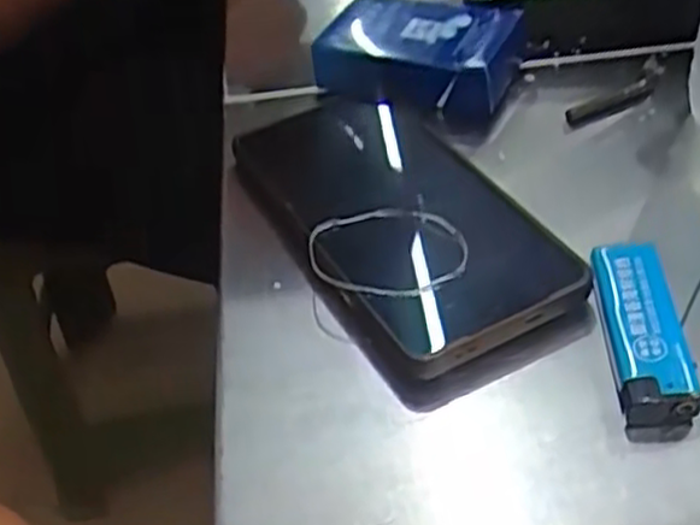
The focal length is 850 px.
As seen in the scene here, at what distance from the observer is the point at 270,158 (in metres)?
0.378

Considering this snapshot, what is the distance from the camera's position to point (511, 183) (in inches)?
15.36

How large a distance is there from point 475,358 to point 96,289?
117.5 cm

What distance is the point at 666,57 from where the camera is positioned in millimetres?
423

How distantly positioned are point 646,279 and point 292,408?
131 millimetres

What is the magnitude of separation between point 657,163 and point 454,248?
13.4cm

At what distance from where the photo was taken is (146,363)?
1.466 meters

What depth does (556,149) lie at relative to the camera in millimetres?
388

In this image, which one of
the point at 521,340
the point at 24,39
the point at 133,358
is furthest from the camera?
the point at 133,358

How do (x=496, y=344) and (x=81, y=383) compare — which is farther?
(x=81, y=383)

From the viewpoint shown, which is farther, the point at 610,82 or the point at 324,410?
the point at 610,82

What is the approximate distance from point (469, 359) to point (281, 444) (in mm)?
69

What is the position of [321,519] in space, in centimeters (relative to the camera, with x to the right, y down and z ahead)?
(-0.9, 8.1, 26.3)

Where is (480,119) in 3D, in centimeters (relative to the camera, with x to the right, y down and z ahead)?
(5.9, -6.4, 39.0)

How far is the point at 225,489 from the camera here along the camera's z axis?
267 mm

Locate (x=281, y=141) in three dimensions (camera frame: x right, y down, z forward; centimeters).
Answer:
(-2.9, -5.2, 37.8)

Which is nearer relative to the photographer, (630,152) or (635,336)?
(635,336)

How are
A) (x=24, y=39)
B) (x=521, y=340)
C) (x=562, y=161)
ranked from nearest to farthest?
(x=521, y=340) < (x=562, y=161) < (x=24, y=39)

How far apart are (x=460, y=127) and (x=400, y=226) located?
0.268ft

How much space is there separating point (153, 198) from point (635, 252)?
26.79 inches

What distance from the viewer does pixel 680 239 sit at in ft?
1.271

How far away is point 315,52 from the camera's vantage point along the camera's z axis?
425 millimetres

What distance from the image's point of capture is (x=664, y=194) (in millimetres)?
393
